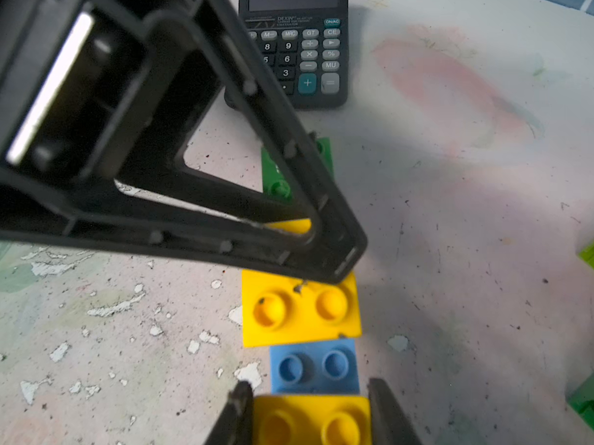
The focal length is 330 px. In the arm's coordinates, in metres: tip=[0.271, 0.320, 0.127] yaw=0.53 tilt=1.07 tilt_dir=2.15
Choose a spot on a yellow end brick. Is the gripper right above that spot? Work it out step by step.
Yellow end brick: at (312, 441)
Going straight down, the gripper lands at: (305, 395)
Error right in the image ≈ 0.002 m
Error up in the image ≈ -0.010 m
Image right, in the arm's axes = (cos(yaw), sin(yaw)) = (cos(0.53), sin(0.53)) = (0.863, 0.506)
Image up, in the arm's axes = (-sin(yaw), cos(yaw)) = (-0.506, 0.863)
Move = error right * image right + error up * image up = 0.002 * (0.863, 0.506) + (-0.010) * (-0.506, 0.863) = (0.007, -0.008) m
New position = tip + move = (0.271, 0.320) + (0.007, -0.008) = (0.278, 0.312) m
Length of the move = sqrt(0.007^2 + (-0.008)^2) = 0.011 m
Lined up (within 0.02 m)? 0.011 < 0.02, so yes
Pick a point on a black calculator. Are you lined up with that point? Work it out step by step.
Black calculator: at (297, 42)
Going straight down, the gripper lands at: (305, 395)
Error right in the image ≈ -0.017 m
Error up in the image ≈ 0.313 m
Image right, in the arm's axes = (cos(yaw), sin(yaw)) = (cos(0.53), sin(0.53)) = (0.863, 0.506)
Image up, in the arm's axes = (-sin(yaw), cos(yaw)) = (-0.506, 0.863)
Move = error right * image right + error up * image up = -0.017 * (0.863, 0.506) + 0.313 * (-0.506, 0.863) = (-0.173, 0.262) m
New position = tip + move = (0.271, 0.320) + (-0.173, 0.262) = (0.098, 0.582) m
Length of the move = sqrt((-0.173)^2 + 0.262^2) = 0.314 m
Lined up (within 0.02 m)? 0.314 >= 0.02, so no
